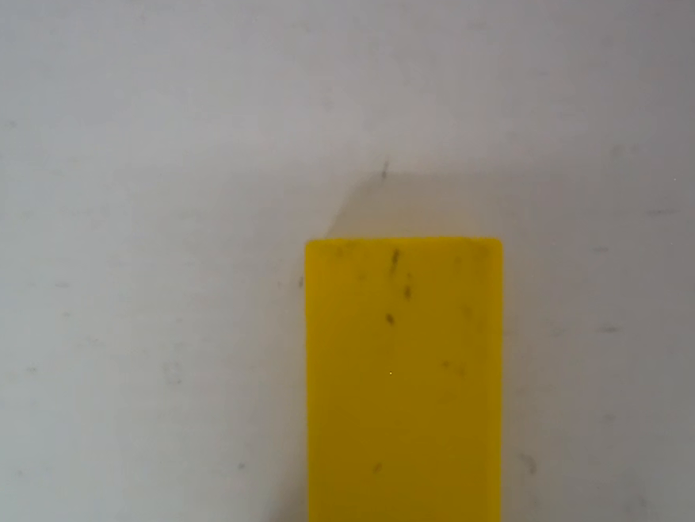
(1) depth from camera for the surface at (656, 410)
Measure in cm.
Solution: 9.0
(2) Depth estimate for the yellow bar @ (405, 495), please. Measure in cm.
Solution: 7.6
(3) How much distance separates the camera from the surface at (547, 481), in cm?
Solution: 9.1
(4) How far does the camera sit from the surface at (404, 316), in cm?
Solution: 7.7
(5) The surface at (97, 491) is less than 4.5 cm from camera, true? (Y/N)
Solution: N.
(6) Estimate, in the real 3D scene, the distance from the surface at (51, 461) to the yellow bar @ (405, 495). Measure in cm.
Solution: 6.5
